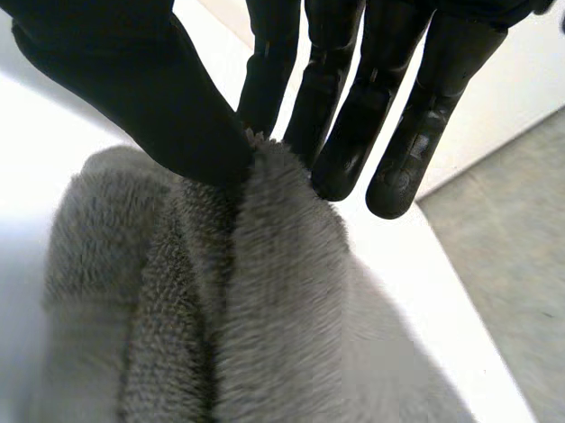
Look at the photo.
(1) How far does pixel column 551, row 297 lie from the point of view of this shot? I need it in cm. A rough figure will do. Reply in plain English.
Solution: Pixel column 551, row 297 sits 60 cm from the camera.
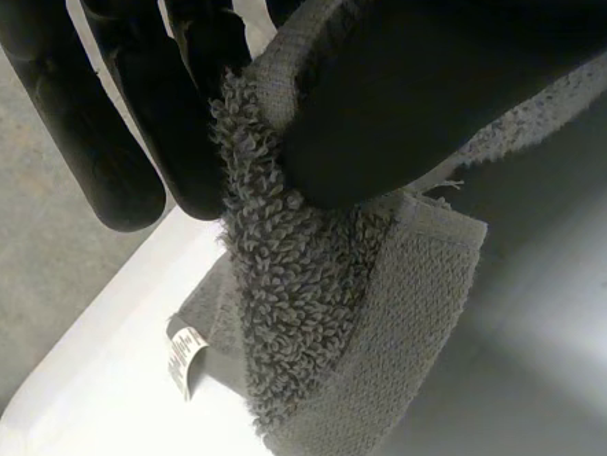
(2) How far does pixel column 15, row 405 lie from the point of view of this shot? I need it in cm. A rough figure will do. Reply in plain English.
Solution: Pixel column 15, row 405 sits 62 cm from the camera.
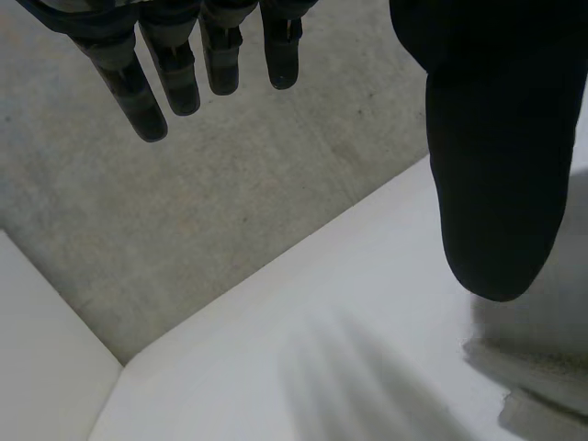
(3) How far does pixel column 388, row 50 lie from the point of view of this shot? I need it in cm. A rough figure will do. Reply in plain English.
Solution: Pixel column 388, row 50 sits 70 cm from the camera.
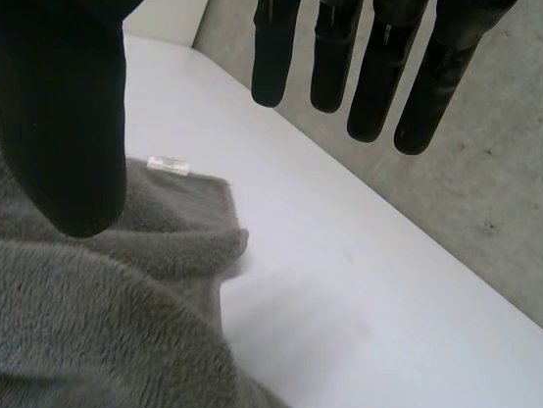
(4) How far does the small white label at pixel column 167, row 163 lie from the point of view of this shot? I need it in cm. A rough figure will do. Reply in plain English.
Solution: The small white label at pixel column 167, row 163 sits 46 cm from the camera.
